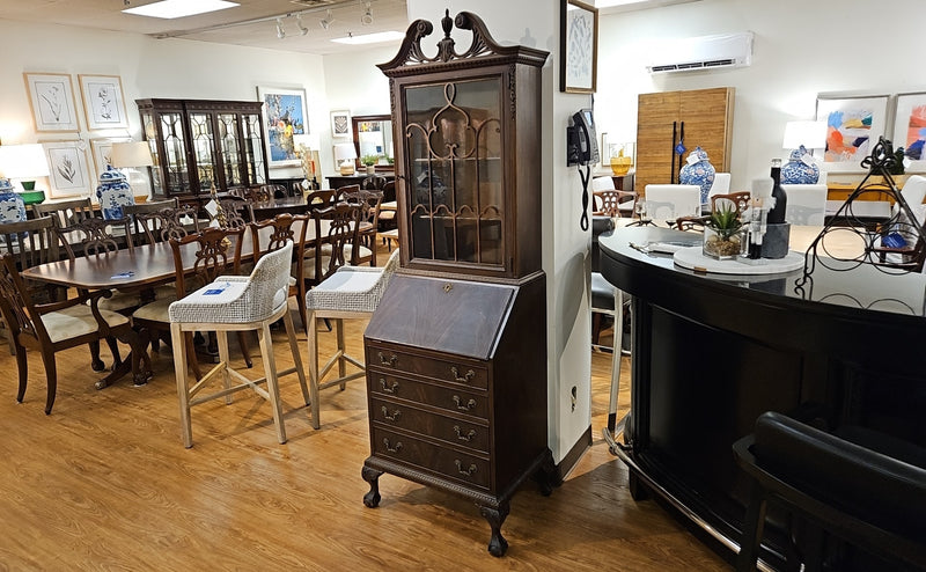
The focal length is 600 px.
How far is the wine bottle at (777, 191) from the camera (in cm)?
189.7
